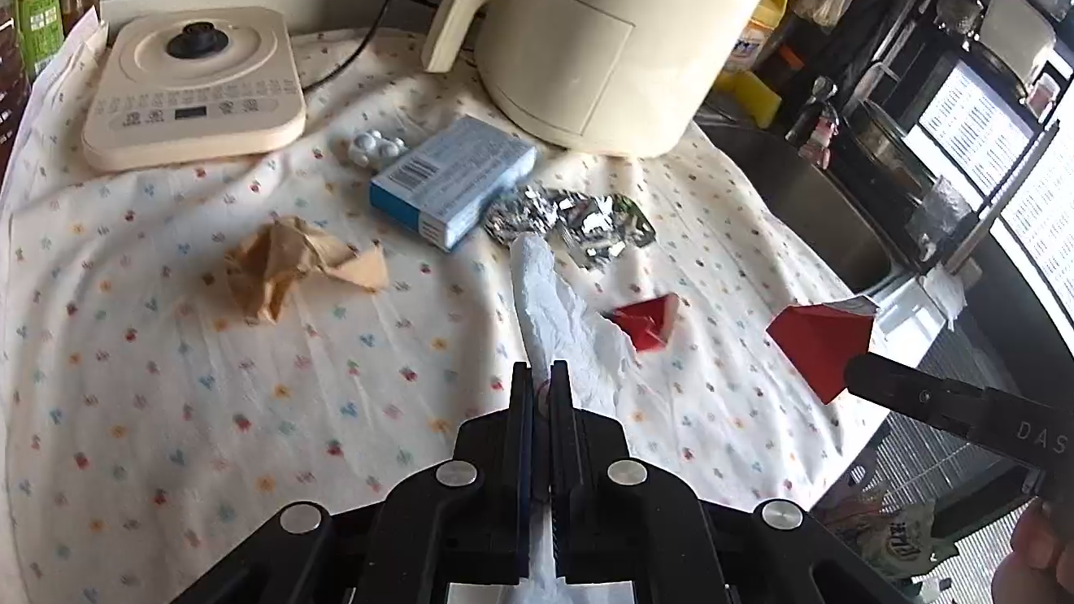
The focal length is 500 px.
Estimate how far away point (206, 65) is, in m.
0.31
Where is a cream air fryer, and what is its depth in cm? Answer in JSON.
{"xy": [617, 15], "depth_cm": 34.6}
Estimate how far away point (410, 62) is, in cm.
44.7
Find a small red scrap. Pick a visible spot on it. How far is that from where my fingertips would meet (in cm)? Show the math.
Where the fingertips would meet: pixel (533, 381), depth ~ 13.1 cm
Small red scrap: pixel (645, 324), depth ~ 31.2 cm
Forward = object depth - fingertip depth = 31.2 - 13.1 = 18.1 cm
Right of the fingertips ~ 7.2 cm
Down from the fingertips ~ 1.2 cm
Total distance = sqrt(forward**2 + right**2 + down**2) = sqrt(18.1**2 + 7.2**2 + 1.2**2) = 19.5 cm
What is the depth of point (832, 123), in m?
0.61
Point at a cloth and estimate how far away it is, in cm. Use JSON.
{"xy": [210, 422], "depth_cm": 18.5}
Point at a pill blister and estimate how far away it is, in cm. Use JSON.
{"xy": [375, 147], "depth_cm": 32.5}
